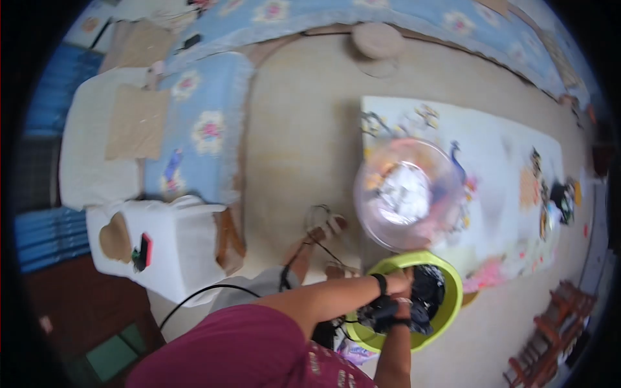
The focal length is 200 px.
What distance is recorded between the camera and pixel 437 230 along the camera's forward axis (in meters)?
0.641

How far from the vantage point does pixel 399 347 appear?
36.0 centimetres

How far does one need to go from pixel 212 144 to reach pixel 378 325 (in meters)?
0.927

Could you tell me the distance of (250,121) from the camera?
1092mm

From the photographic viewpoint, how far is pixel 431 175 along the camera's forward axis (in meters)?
0.630

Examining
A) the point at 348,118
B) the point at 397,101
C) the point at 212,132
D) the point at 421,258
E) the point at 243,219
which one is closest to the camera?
the point at 421,258

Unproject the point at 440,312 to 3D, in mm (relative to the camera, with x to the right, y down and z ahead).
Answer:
(438, 387, 538)

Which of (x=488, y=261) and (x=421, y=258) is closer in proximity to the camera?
(x=421, y=258)

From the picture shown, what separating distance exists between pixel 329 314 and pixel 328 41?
1.389 metres

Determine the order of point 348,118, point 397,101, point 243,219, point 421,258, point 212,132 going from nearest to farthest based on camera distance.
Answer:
point 421,258 → point 397,101 → point 212,132 → point 348,118 → point 243,219

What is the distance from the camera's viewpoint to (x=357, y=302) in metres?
0.328

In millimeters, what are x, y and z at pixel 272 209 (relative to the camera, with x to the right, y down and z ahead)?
(-274, 31, 1166)

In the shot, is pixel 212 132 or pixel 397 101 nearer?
pixel 397 101

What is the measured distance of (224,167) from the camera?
81.1 cm

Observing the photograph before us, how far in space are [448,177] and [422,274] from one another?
0.364 metres

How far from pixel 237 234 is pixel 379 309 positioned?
0.974 m

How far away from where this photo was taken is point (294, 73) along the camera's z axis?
100.1 centimetres

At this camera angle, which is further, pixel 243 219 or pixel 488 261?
pixel 243 219

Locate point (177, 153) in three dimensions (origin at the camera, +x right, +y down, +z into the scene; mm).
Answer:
(-686, -249, 772)

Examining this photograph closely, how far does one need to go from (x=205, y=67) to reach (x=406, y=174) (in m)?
1.079

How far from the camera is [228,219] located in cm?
100.5

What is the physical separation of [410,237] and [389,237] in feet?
0.256

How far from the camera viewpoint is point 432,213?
638 millimetres
